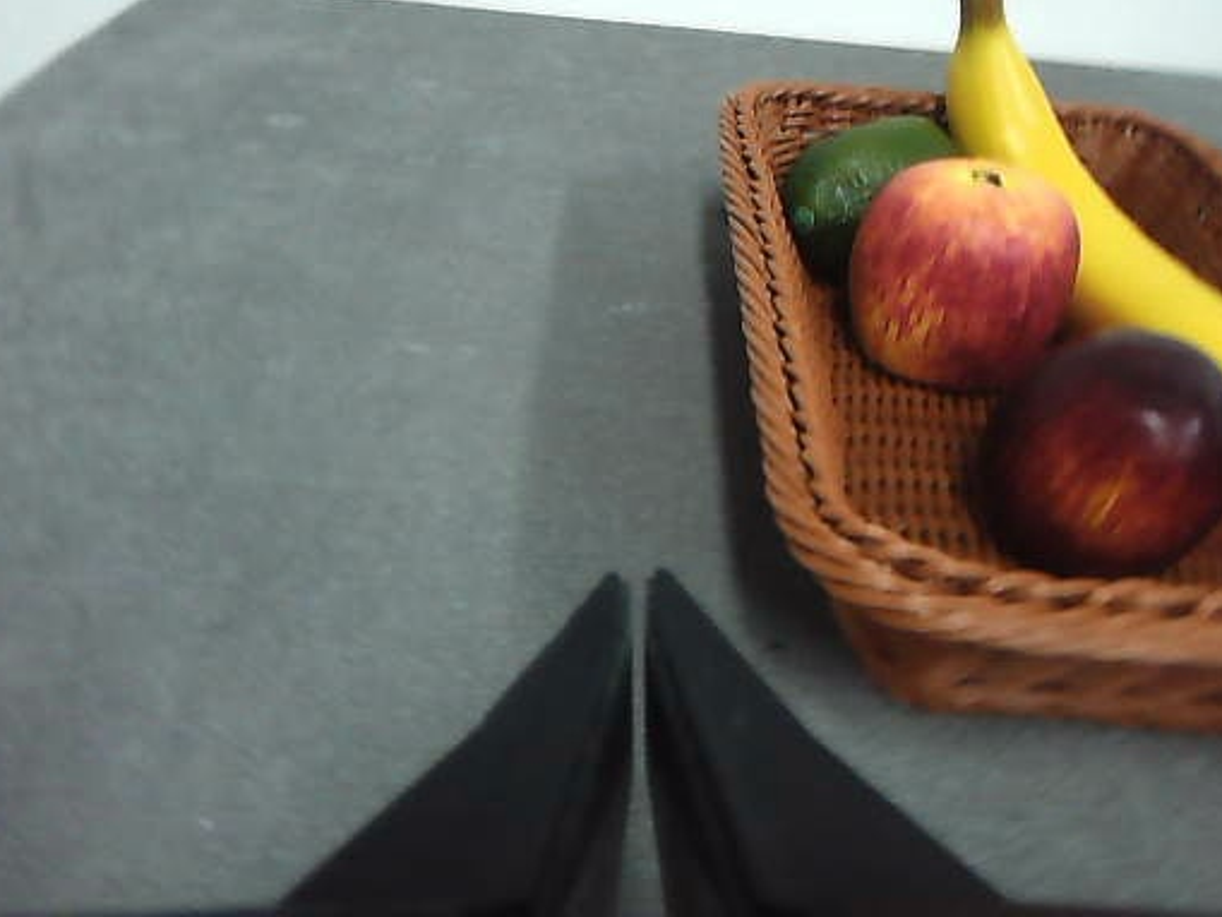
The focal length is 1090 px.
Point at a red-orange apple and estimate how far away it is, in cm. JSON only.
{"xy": [966, 255], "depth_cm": 32.0}
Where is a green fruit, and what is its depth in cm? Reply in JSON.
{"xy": [831, 183], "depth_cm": 38.4}
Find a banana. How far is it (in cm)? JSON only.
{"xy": [1131, 282], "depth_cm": 35.2}
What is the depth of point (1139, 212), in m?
0.440
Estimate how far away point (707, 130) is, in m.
0.559
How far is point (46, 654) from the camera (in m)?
0.247
